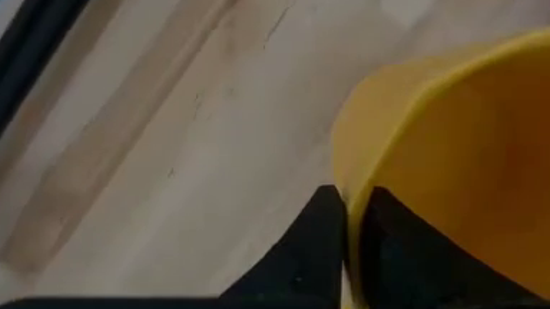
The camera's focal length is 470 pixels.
Distance from camera to the surface at (239,93) minus distance to the surface at (450,170): what is it?
a: 4 in b: 3 in
Answer:
a
Does the surface at (539,236) lie beyond 9 in of the camera?
a: No b: Yes
Answer:
a
For the surface at (410,291) and the surface at (36,62), whose distance to the camera is larger?
a: the surface at (36,62) b: the surface at (410,291)
Answer:
a
Which is farther away in this picture, the surface at (88,52) or the surface at (431,272)?
a: the surface at (88,52) b: the surface at (431,272)
Answer:
a
